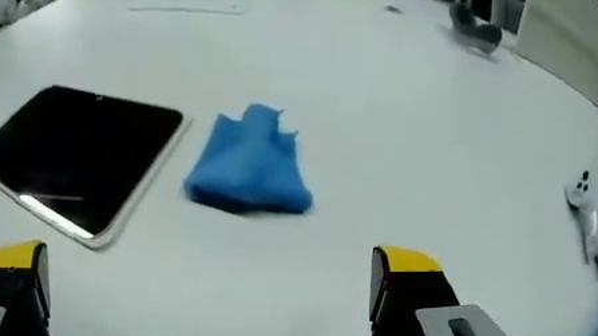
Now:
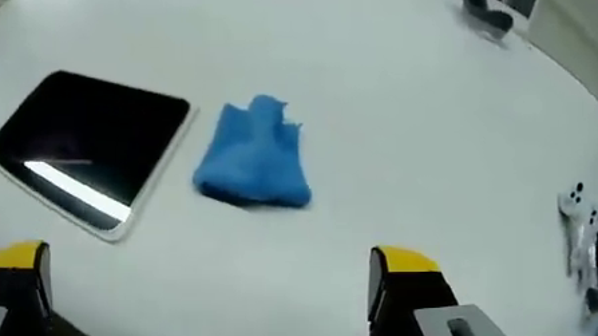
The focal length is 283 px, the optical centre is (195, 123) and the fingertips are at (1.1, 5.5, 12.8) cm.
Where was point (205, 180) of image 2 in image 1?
[198, 183]
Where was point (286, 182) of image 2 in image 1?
[286, 186]
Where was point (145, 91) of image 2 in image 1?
[137, 103]
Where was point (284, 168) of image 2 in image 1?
[282, 172]
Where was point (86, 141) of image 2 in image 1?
[76, 149]
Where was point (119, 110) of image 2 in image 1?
[111, 120]
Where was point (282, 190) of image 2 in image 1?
[281, 193]
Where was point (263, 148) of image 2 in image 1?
[259, 153]
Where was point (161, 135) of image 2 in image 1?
[153, 143]
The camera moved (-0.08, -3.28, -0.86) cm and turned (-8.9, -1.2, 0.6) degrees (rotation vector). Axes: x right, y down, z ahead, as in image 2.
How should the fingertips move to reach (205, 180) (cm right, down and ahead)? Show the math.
Match in image 1: (198, 183)
Lens distortion: small
Without the rotation = (198, 183) rotated by (8.9, 1.2, -0.6) degrees = (204, 138)
Parallax in y = 138 − 180 = -42 px
Pixels from centre = 138 − 123 = 15 px
Depth = (focal length × move down − pixels from centre × move ahead) / parallax = (283 × (-3.28) − 15 × (-0.86)) / (-42) = (-928.24 − (-12.9)) / (-42) = -915.34 / (-42) = 21.8 cm
Right of the camera = (x − centre x) × depth / focal length = (205 − 195) × 21.8 / 283 = 0.8 cm
Down from the camera = (y − centre y) × depth / focal length = (180 − 123) × 21.8 / 283 = 4.4 cm
Offset = (right, down, depth) − fingertips = (0.8, 4.4, 21.8) − (1.1, 5.5, 12.8) = (-0.3, -1.1, 9.0) cm
If I closed now, would that point be between the fingertips? no
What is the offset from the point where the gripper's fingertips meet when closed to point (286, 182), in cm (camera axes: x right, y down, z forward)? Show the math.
Match in image 1: (286, 186)
Lens distortion: small
Without the rotation = (286, 186) rotated by (8.9, 1.2, -0.6) degrees = (291, 140)
Parallax in y = 140 − 182 = -42 px
Pixels from centre = 140 − 123 = 17 px
Depth = (focal length × move down − pixels from centre × move ahead) / parallax = (283 × (-3.28) − 17 × (-0.86)) / (-42) = (-928.24 − (-14.62)) / (-42) = -913.62 / (-42) = 21.8 cm
Right of the camera ≈ 7.4 cm
Down from the camera ≈ 4.8 cm
Offset = (right, down, depth) − fingertips = (7.4, 4.8, 21.8) − (1.1, 5.5, 12.8) = (6.3, -0.7, 9.0) cm
If I closed now, would that point be between the fingertips? no
